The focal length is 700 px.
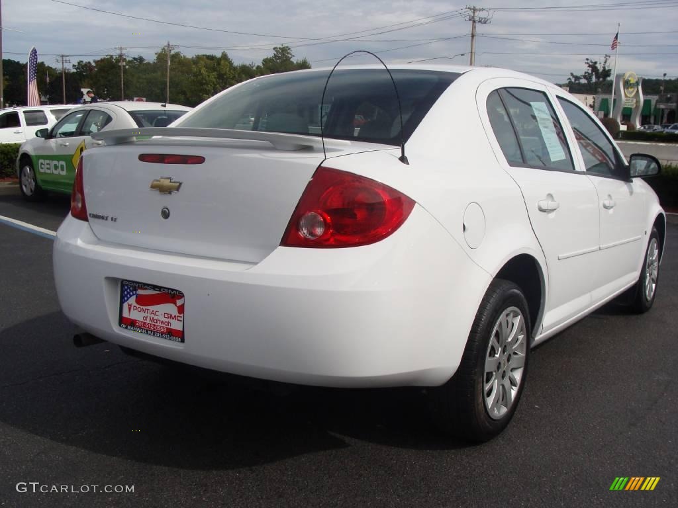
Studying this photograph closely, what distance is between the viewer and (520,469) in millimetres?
2887

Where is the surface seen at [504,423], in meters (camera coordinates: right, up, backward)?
(0.75, -0.77, -3.18)

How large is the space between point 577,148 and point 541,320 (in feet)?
3.82

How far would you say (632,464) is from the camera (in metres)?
2.96

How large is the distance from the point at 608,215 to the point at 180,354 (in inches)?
107

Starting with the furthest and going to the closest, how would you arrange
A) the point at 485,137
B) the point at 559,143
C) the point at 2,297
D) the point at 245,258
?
the point at 2,297, the point at 559,143, the point at 485,137, the point at 245,258

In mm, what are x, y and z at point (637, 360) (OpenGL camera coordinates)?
(1862, -666, -4367)

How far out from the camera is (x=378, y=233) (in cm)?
248

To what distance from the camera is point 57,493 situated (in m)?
2.62

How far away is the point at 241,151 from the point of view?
2.68m

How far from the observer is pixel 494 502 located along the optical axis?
8.63 feet

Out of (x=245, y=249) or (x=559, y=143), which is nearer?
(x=245, y=249)

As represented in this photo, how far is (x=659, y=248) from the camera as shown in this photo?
5.63 metres

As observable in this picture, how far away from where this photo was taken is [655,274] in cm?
560

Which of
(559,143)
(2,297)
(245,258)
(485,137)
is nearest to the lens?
(245,258)

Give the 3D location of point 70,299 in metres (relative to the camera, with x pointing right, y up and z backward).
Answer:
(-1.17, -0.20, -3.04)

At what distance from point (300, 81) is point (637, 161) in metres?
2.42

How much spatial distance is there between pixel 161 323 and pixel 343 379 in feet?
2.49

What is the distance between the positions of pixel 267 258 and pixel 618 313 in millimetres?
3950

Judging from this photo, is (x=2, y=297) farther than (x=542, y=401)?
Yes

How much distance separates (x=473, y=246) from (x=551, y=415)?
117 centimetres

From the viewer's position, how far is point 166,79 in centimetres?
7550

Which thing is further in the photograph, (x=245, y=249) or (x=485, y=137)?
(x=485, y=137)
